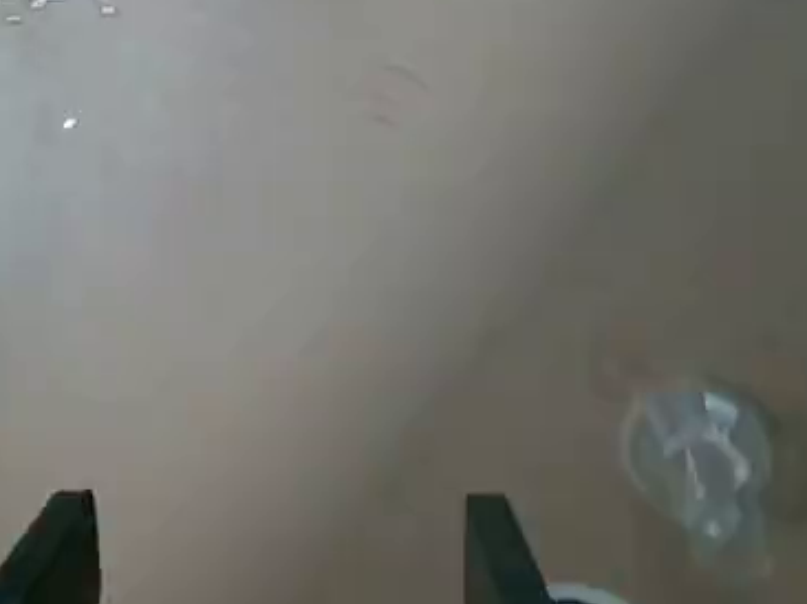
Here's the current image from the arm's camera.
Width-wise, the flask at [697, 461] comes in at 3 inches.
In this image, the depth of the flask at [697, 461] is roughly 21 inches.
